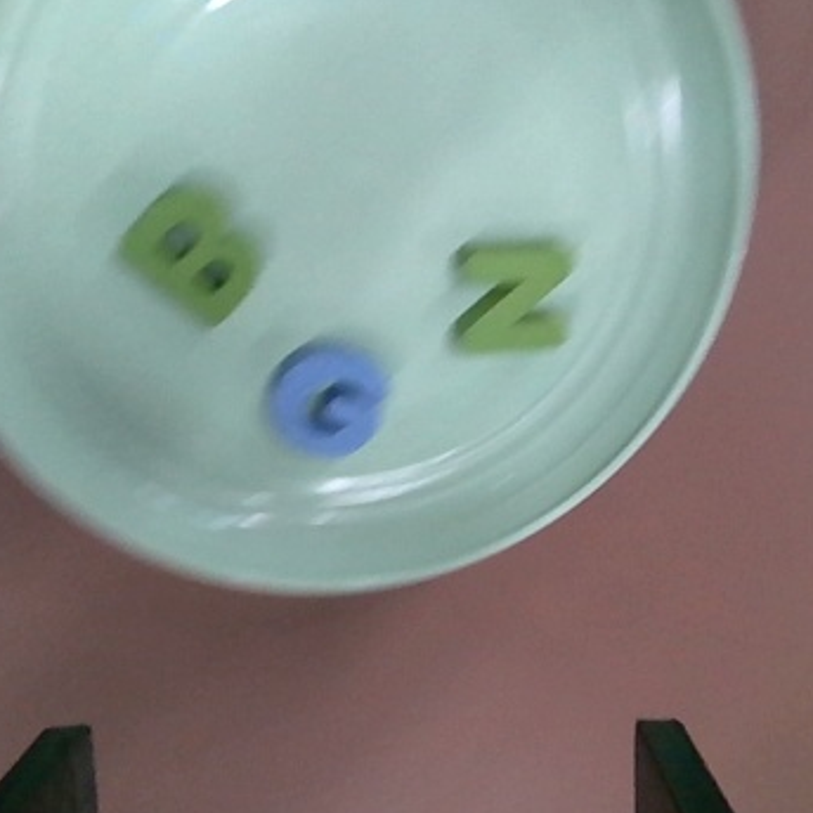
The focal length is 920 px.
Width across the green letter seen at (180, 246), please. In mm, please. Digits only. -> 31
